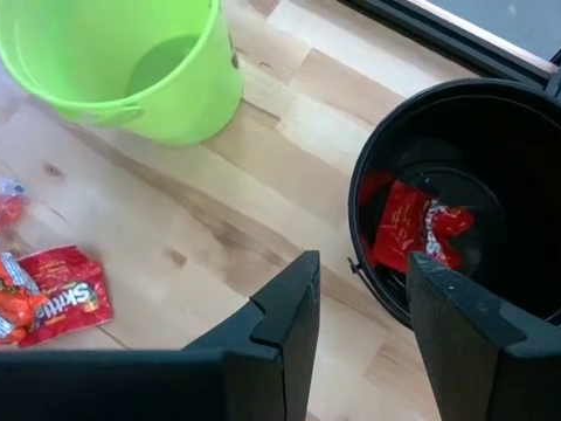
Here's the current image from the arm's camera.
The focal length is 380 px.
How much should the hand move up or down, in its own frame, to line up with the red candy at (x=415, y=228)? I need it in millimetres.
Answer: 62 millimetres down
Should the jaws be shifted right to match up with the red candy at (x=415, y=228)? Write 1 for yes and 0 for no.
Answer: 1
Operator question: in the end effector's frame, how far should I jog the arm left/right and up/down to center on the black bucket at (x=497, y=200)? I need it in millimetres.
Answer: 121 millimetres to the right; 48 millimetres down
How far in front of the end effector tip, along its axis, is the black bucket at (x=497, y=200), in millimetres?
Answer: ~198 millimetres
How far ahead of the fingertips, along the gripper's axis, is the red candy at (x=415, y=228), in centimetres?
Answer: ~17.3 centimetres
